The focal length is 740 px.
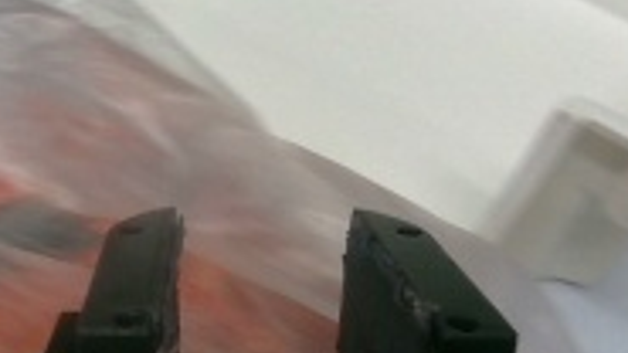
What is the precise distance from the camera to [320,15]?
1.098ft

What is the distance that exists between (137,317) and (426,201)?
0.652ft

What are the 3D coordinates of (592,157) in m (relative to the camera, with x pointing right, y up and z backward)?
(0.063, 0.004, -0.185)

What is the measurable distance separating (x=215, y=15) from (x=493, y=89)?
121mm

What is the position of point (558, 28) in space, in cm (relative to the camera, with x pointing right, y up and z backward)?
(10.1, 6.2, -34.1)

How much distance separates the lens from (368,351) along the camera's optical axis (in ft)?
0.32

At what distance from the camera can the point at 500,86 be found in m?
0.31

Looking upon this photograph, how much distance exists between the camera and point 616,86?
0.32m

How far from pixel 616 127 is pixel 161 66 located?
167 mm

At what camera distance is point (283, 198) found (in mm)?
244

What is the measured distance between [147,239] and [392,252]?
0.03 meters

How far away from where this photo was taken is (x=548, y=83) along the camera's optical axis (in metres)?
0.32

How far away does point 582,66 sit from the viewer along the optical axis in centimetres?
32.4

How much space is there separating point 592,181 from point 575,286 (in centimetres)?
6.8

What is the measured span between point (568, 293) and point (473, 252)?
0.03 m

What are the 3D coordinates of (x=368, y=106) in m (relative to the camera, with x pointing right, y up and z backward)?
(0.019, 0.026, -0.297)

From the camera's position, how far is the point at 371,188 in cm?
26.5

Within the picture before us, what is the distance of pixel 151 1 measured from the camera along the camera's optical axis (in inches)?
13.08
